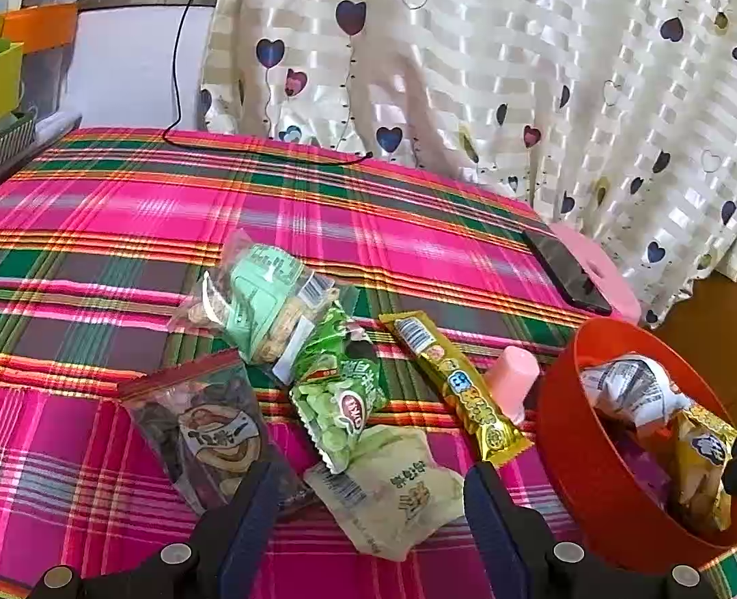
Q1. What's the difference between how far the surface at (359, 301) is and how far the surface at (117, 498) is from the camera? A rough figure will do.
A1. 0.17 meters

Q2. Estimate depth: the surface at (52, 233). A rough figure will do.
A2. 0.29 meters

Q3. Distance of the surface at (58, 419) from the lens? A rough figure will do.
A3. 0.17 meters

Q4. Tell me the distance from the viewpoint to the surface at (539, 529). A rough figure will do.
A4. 0.08 meters

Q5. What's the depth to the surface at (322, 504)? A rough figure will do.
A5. 0.17 meters

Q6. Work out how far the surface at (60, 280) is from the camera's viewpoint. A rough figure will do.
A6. 0.25 meters

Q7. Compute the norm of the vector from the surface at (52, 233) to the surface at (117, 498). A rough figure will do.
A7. 0.26 meters

